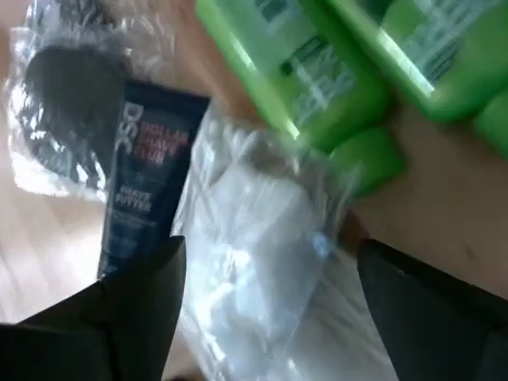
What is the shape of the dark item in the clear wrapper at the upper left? The dark item has a rounded shape.
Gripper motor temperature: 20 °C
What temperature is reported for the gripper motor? The reported gripper motor temperature is 20 °C.
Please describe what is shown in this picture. The picture shows dark gripper fingers near a pale item in clear plastic, with a dark blue tube, green bottles and a dark wrapped item nearby.
how far is the dark blue tube located at (144, 163) in front of gripper along the direction its pointing
Give it in cm. Leave out the unit. 6.7
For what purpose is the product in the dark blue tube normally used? Shaving
Would the hand remain short of the wrapped dark round case located at (63, 82) following a 5 centimetres forward move along its axis? Yes
